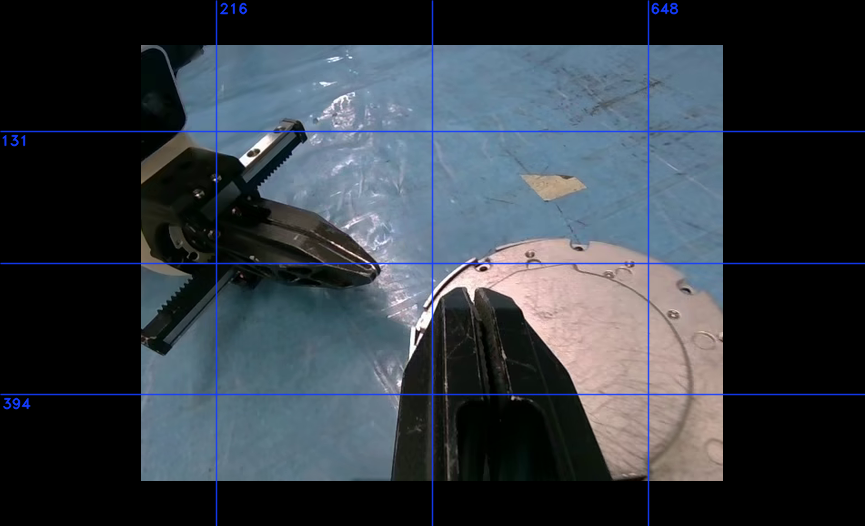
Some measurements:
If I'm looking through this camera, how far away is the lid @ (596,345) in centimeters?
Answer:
The camera is 10 cm from the lid @ (596,345).
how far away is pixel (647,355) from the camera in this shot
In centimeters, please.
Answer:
Depth: 10 cm.
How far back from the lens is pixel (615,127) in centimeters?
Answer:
Looks like 23 cm.
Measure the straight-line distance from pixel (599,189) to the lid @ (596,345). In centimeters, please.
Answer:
I get 12 cm.
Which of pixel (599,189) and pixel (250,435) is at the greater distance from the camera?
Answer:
Pixel (599,189), by depth.
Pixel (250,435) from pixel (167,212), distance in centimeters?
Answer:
Approximately 10 cm.
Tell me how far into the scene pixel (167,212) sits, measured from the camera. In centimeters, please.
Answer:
It's about 14 cm away.
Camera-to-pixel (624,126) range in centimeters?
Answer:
About 22 cm from the camera.
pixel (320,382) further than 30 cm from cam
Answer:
No.
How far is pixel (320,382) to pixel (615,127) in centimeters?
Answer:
It's about 23 cm.
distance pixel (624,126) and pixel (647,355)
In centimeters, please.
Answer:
Around 18 cm, point to point.
